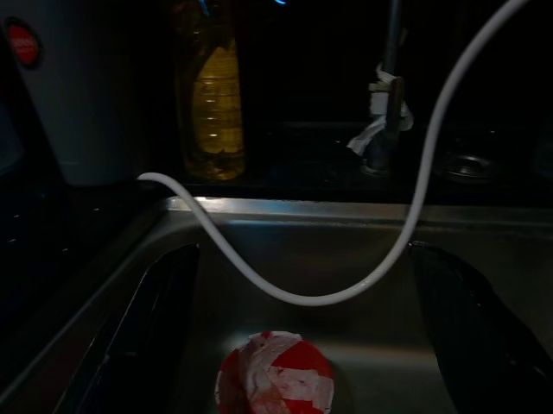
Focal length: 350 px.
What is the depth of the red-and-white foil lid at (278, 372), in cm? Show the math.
Physical size ≈ 12.1 cm
Edge pixels: (218, 372), (332, 372)
Size in pixels = 332 - 218 = 114 px
Distance = focal length × physical size / size in pixels = 350 × 12.1 / 114 = 37.1 cm
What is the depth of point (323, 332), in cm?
43.7
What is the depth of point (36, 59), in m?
0.343
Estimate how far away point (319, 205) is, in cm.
39.6
